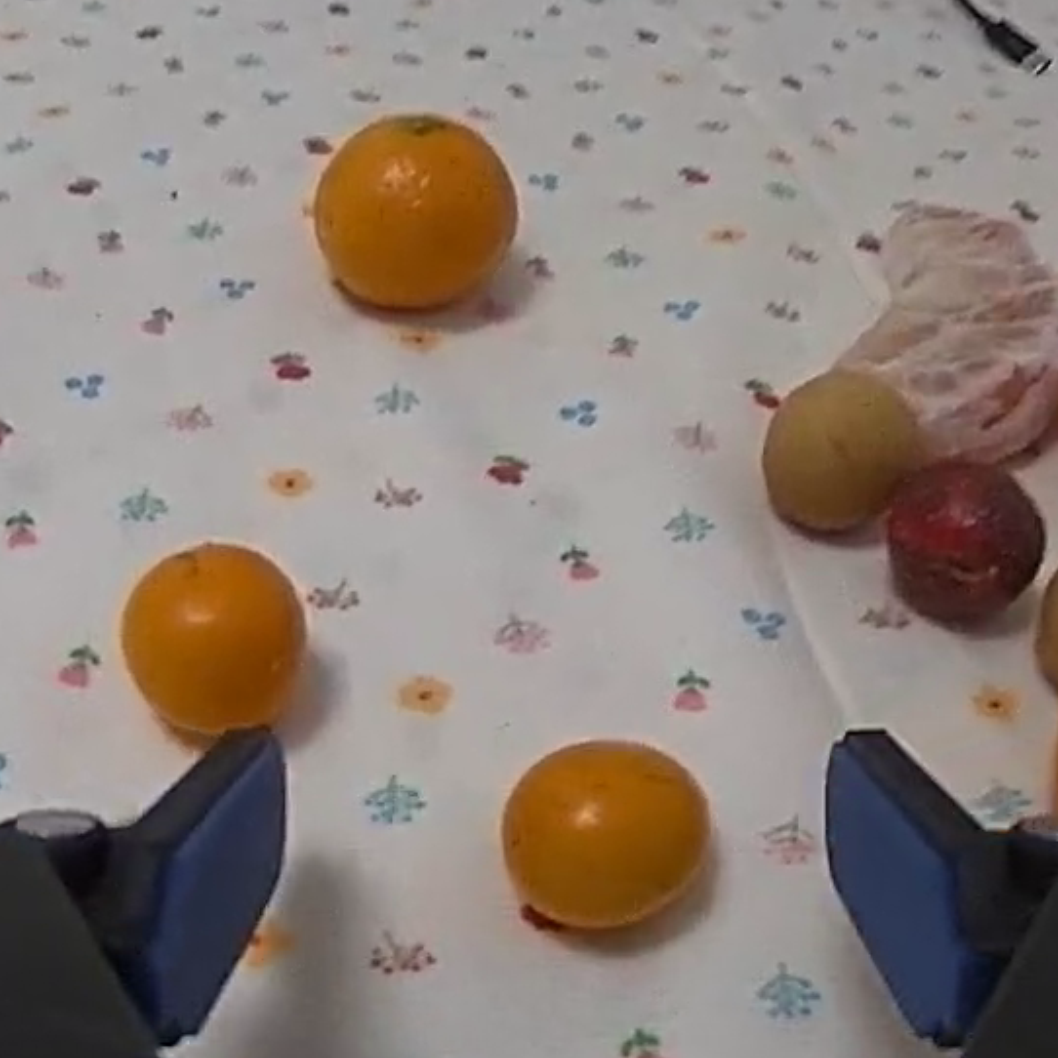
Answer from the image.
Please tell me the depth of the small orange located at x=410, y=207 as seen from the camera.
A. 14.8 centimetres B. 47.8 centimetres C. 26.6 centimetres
C.
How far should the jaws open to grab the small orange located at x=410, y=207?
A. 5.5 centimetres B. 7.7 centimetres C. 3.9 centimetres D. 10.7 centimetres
C.
